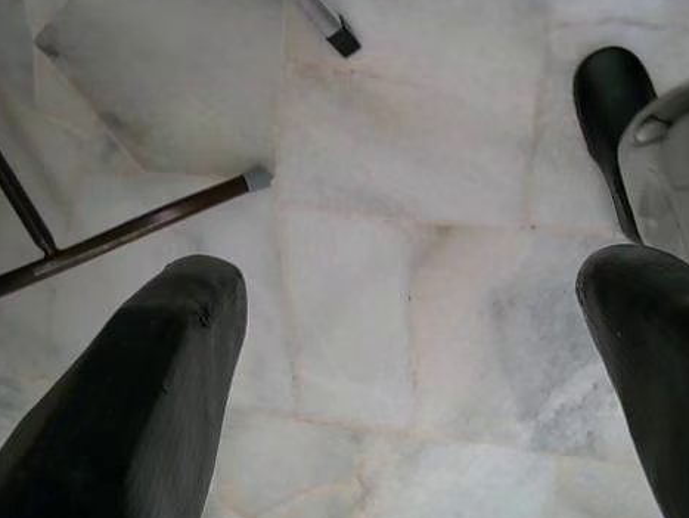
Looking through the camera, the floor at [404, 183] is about 623 mm away.
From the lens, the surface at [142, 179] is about 706 mm away.
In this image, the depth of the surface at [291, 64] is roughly 622 mm.
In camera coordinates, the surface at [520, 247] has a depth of 608 mm.
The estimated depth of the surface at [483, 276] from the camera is 626 mm.
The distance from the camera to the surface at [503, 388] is 651 mm.
